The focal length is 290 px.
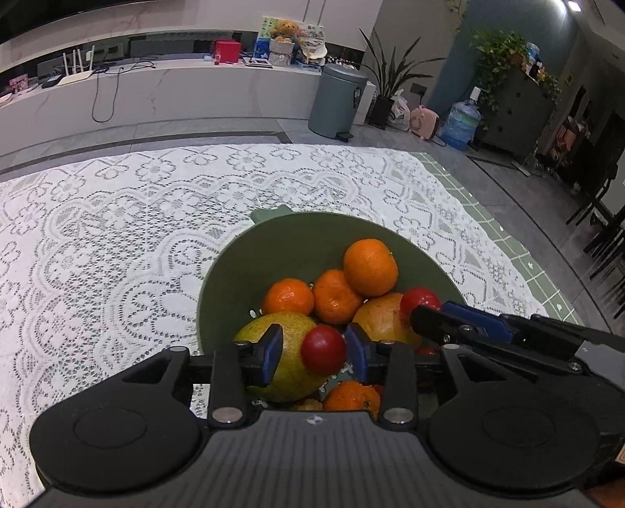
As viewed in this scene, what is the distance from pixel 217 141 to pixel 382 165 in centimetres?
102.4

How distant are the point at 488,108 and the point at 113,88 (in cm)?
280.3

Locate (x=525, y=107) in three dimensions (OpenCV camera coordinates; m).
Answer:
(2.145, -1.560, 2.071)

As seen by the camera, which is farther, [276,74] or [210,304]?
[276,74]

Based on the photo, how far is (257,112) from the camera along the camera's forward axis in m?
1.50

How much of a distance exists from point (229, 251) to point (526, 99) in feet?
10.64

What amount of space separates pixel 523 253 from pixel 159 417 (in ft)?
1.99

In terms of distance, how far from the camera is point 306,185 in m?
0.41

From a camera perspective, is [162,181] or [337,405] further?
[162,181]

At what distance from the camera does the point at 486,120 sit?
209.7cm

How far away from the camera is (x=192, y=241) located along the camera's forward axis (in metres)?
0.29

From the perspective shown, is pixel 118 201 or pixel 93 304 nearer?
pixel 93 304

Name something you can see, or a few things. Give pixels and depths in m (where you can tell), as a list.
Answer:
- small glossy red fruit (323, 349): 0.163 m
- yellow-orange fruit (380, 319): 0.214 m
- deep sage-green plastic bowl (242, 269): 0.208 m
- big yellow-green pomelo-like fruit (289, 374): 0.172 m
- large round orange (370, 267): 0.224 m
- white lace-covered table (116, 234)

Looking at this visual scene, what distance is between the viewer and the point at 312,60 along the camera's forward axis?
58.09 inches

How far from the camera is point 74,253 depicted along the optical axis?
0.781ft

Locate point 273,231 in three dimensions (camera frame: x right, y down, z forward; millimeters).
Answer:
(-31, -23, 222)

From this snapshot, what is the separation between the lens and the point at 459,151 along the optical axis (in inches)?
83.36

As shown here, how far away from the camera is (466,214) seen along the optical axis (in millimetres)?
493
